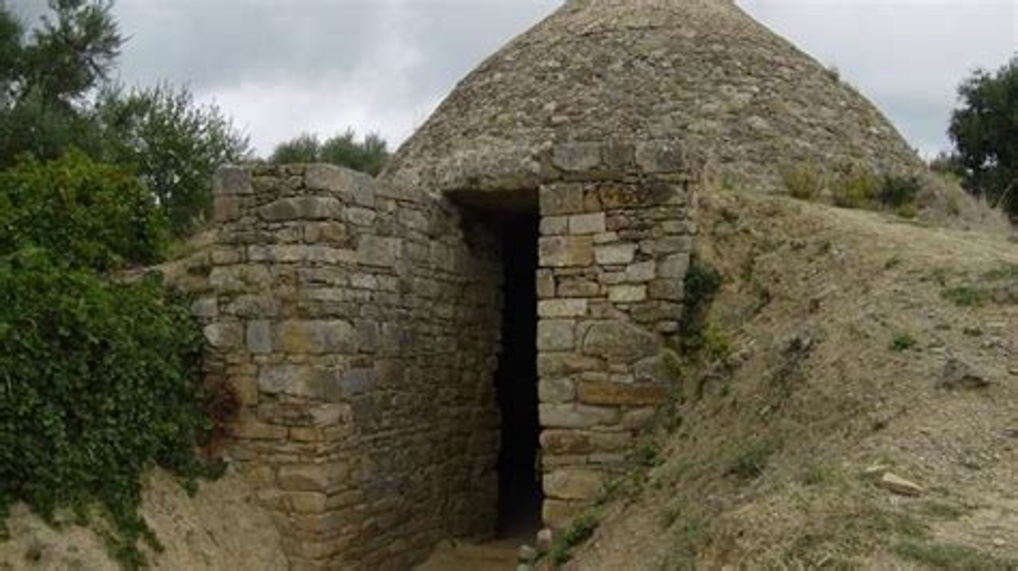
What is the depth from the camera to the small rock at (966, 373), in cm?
520.3
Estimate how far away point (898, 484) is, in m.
4.332
